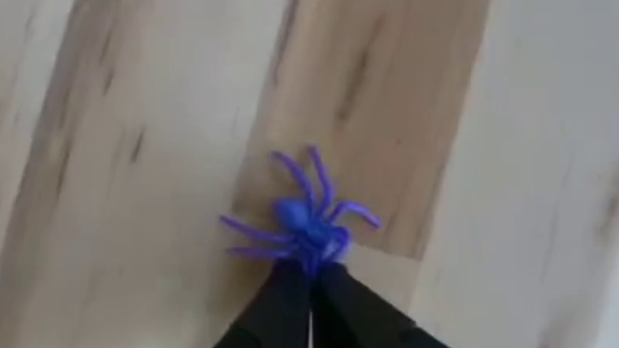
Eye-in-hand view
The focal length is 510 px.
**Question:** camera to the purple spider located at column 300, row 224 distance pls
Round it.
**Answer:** About 4 in.

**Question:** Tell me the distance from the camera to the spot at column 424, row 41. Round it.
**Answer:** About 4 in.

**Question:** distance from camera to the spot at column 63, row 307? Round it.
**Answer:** About 4 in.

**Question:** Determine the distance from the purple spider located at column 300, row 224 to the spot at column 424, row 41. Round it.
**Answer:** About 2 in.

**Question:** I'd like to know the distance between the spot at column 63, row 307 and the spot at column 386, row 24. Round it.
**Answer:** About 4 in.

